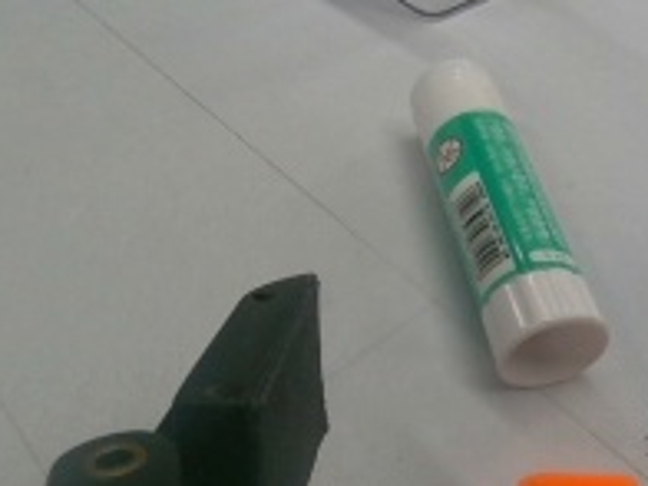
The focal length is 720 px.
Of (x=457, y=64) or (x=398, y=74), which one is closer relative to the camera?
(x=457, y=64)

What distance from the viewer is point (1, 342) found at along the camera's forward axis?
0.18 meters

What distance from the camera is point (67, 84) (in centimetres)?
25.3

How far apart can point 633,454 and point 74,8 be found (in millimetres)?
250

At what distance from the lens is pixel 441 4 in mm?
268

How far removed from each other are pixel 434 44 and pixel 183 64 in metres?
0.09

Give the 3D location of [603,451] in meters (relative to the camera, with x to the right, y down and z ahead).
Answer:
(0.061, 0.045, 0.147)

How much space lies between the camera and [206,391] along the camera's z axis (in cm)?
7.4

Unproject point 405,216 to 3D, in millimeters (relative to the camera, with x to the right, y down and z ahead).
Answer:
(23, -7, 200)

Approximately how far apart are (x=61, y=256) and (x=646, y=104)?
18.4 centimetres

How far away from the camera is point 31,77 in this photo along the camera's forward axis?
257 millimetres

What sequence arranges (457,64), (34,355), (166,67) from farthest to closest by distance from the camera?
1. (166,67)
2. (457,64)
3. (34,355)

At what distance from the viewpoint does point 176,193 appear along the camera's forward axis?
0.700ft

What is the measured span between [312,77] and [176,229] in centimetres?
7.9

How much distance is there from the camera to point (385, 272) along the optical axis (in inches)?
7.36

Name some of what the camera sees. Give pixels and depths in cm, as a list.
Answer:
- green-and-white glue stick [507, 226]: 16.1 cm

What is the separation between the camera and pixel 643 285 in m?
0.18

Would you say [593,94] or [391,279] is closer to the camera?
[391,279]
